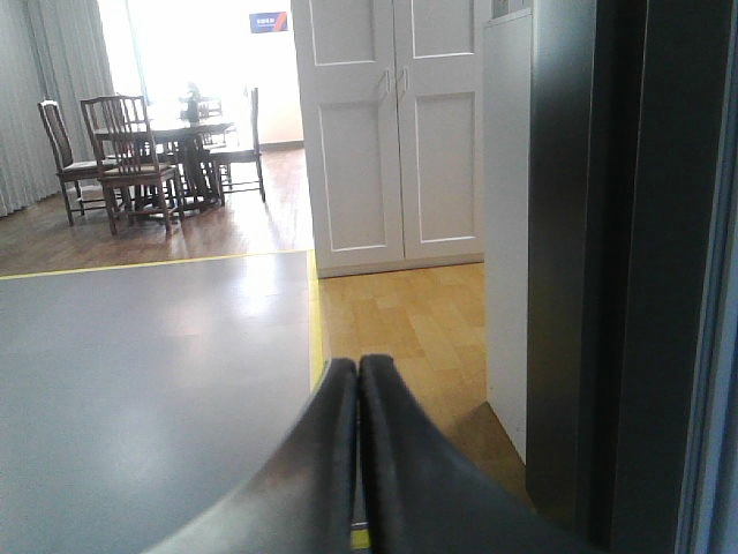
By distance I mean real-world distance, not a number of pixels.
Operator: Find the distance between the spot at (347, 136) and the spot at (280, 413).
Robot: 4.5 feet.
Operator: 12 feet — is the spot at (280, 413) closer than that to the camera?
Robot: Yep.
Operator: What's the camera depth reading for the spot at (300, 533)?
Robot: 0.2 feet.
